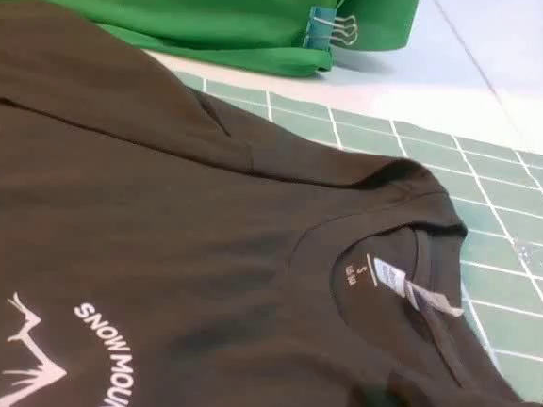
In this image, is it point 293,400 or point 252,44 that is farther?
point 252,44

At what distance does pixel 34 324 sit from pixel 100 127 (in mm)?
190

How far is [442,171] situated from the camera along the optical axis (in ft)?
1.947

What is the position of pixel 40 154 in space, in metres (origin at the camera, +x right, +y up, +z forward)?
(-0.129, 0.028, 0.469)

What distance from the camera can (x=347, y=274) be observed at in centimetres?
45.0

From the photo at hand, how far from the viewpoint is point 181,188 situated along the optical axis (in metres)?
0.481

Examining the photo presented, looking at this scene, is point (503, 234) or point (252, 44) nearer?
point (503, 234)

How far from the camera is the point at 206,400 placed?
344 mm

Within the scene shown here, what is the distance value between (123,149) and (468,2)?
611 millimetres

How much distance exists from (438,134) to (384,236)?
0.178 meters

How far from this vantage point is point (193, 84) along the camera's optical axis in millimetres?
614

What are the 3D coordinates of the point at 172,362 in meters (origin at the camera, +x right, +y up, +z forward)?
(-0.041, -0.067, 0.358)

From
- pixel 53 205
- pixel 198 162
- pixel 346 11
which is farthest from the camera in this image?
pixel 346 11

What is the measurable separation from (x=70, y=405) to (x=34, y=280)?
79 millimetres

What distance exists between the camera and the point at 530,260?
519 millimetres

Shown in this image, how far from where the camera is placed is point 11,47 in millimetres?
567

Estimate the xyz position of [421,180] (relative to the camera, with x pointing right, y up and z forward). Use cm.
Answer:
(9.1, 1.4, 54.2)

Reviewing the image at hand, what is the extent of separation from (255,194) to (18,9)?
0.820 ft

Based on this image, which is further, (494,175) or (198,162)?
(494,175)

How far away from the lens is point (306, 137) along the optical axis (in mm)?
587

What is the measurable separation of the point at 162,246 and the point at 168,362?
0.278ft

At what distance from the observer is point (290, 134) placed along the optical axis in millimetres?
574

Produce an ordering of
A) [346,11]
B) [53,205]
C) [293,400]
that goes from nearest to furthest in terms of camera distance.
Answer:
[293,400] < [53,205] < [346,11]
